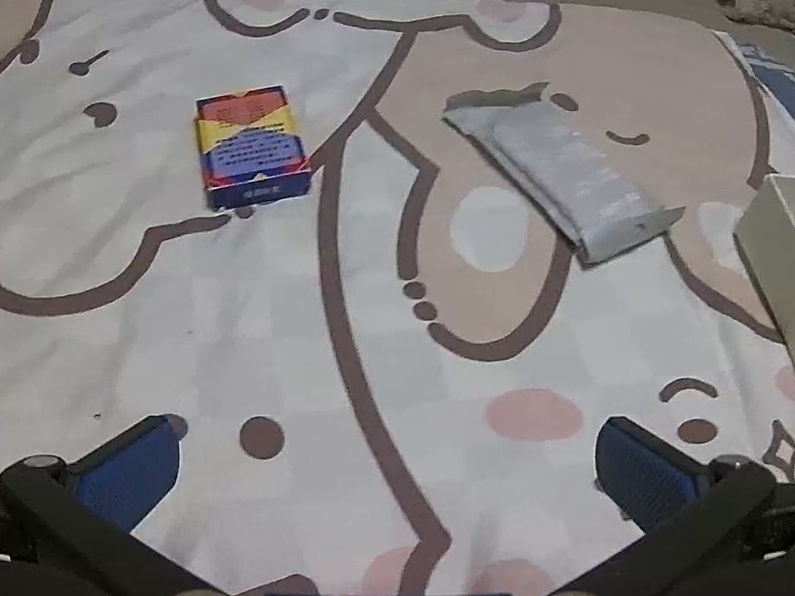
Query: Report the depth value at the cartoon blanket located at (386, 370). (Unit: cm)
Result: 29.7 centimetres
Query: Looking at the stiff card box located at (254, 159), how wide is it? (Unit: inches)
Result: 2.3 inches
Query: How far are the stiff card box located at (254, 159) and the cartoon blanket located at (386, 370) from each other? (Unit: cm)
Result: 14.8 centimetres
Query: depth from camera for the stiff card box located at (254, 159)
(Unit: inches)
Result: 14.0 inches
